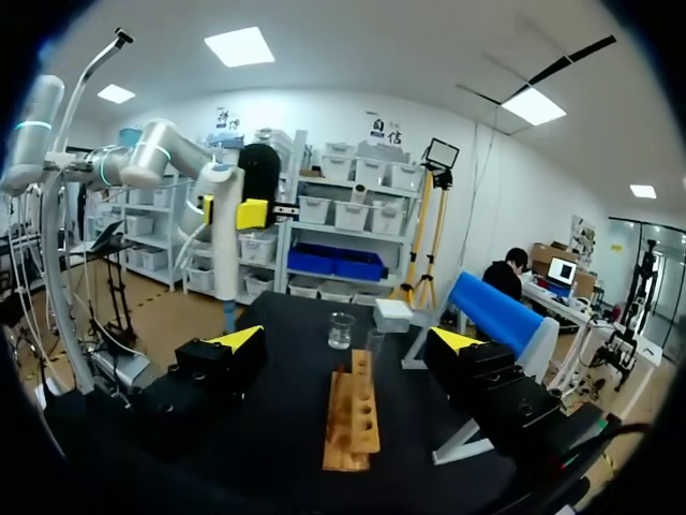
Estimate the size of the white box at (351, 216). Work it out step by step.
Physical span: about 25.2 cm
Edge pixels: (336, 214), (365, 219)
Span in the image = sqrt((365 - 336)^2 + (219 - 214)^2) = 29 px
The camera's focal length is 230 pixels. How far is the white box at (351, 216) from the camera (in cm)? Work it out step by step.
Distance from the camera = focal length * physical span / span in the image = 230 * 25.2 / 29 = 199.9 cm
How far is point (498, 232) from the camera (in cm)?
251.0
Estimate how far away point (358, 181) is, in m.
1.971
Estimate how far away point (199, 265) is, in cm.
230.5
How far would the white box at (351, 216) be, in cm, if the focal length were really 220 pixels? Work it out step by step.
Distance from the camera = focal length * physical span / span in the image = 220 * 25.2 / 29 = 191.2 cm
